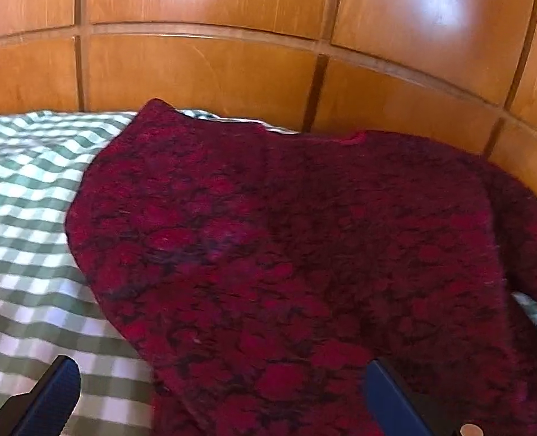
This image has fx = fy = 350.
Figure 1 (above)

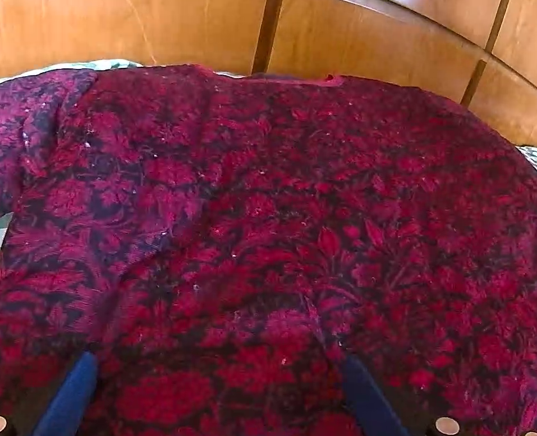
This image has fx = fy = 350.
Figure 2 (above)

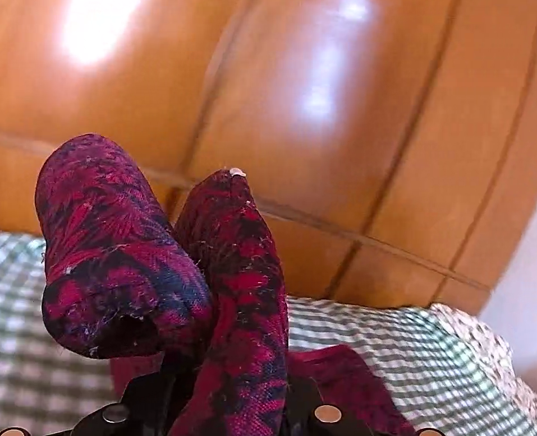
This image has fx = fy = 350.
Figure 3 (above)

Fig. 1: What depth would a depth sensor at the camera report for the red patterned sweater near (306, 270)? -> 23.4 cm
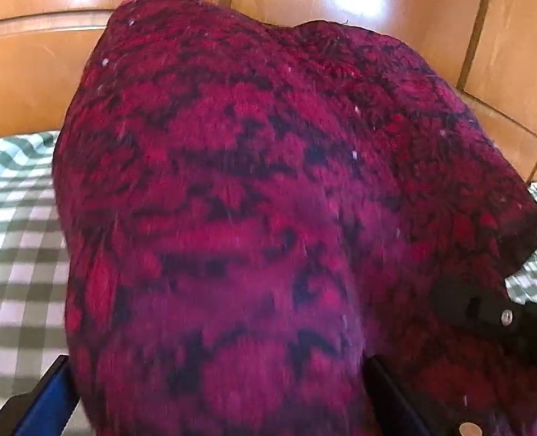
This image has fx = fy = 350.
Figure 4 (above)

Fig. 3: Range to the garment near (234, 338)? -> 8.2 cm
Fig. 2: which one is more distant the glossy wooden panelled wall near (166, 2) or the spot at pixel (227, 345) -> the glossy wooden panelled wall near (166, 2)
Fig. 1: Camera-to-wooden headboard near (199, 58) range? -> 47.9 cm
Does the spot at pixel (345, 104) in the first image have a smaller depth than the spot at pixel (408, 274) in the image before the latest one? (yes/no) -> yes
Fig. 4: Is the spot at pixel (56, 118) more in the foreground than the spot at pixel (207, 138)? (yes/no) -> no
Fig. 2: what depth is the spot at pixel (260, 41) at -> 38.3 cm
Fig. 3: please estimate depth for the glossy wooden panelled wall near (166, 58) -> 41.6 cm
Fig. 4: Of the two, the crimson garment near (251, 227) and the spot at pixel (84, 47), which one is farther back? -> the spot at pixel (84, 47)
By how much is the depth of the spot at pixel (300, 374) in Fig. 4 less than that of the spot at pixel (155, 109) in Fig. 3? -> 36.8 cm
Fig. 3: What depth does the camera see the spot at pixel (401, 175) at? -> 62.6 cm
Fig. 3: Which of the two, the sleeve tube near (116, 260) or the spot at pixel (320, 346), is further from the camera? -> the spot at pixel (320, 346)
